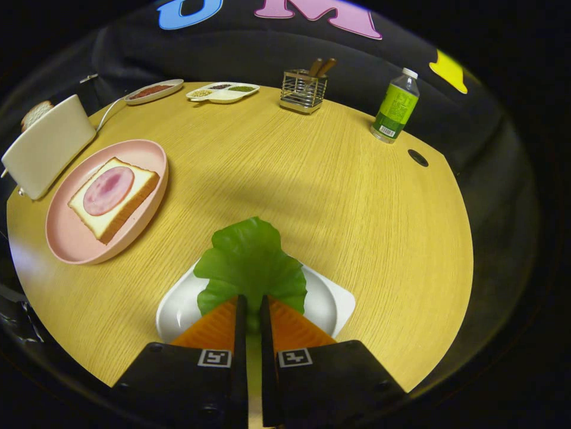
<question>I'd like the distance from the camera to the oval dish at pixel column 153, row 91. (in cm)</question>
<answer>The camera is 37 centimetres from the oval dish at pixel column 153, row 91.</answer>
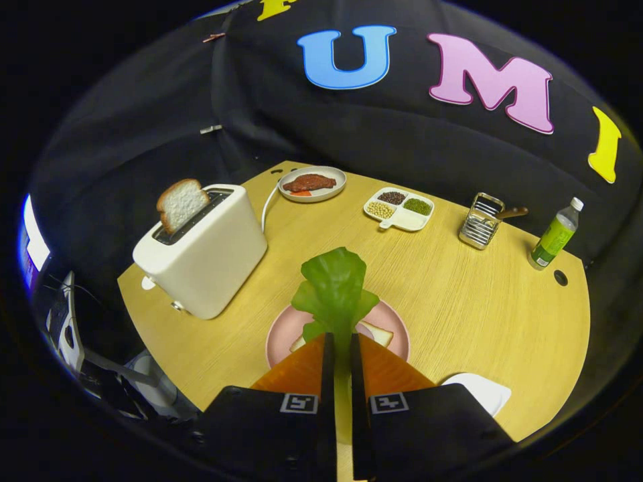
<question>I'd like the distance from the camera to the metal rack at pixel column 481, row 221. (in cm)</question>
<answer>The camera is 37 centimetres from the metal rack at pixel column 481, row 221.</answer>
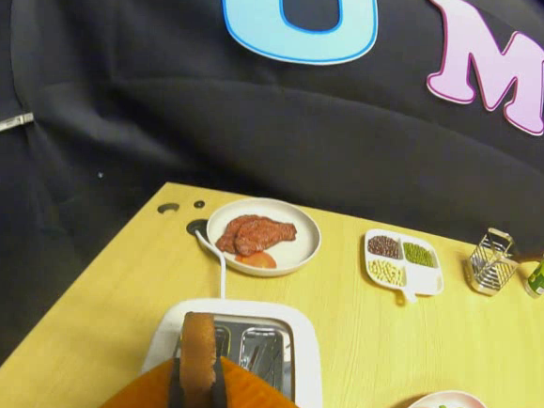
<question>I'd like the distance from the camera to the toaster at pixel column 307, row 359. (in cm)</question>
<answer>The camera is 18 centimetres from the toaster at pixel column 307, row 359.</answer>
